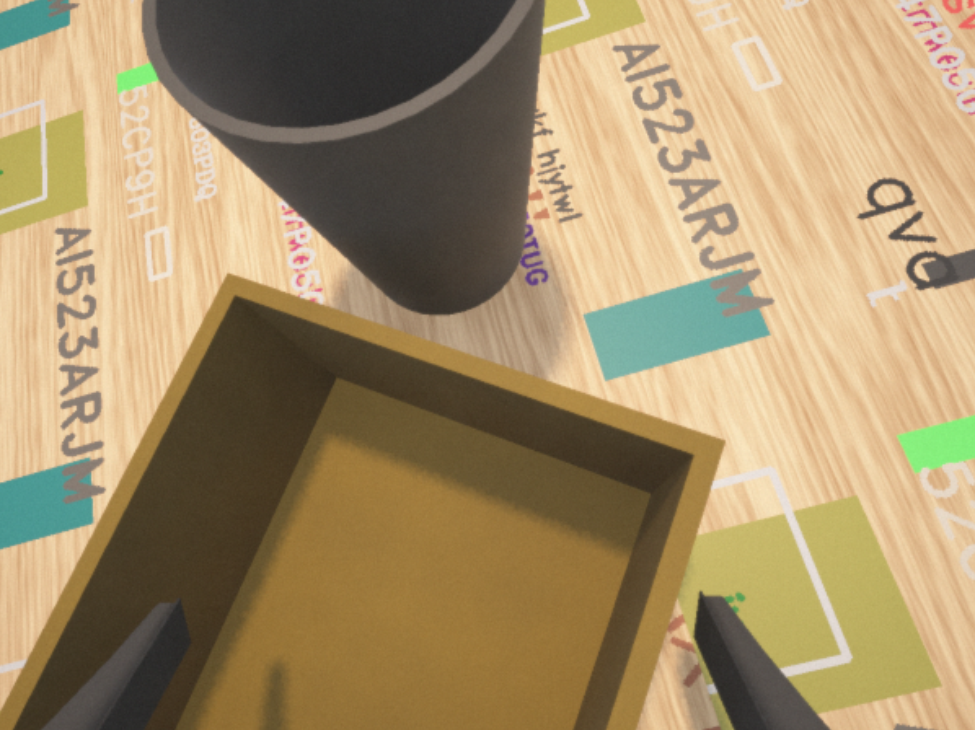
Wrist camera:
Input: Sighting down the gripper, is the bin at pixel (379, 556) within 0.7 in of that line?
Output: nope
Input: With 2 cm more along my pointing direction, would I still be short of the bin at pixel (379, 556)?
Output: yep
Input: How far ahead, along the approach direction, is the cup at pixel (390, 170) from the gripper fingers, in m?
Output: 0.017 m
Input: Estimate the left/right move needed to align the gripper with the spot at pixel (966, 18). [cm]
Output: 17.1 cm to the right
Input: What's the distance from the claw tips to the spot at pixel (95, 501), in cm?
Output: 14.3 cm
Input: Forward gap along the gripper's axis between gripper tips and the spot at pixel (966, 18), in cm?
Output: 13.6 cm
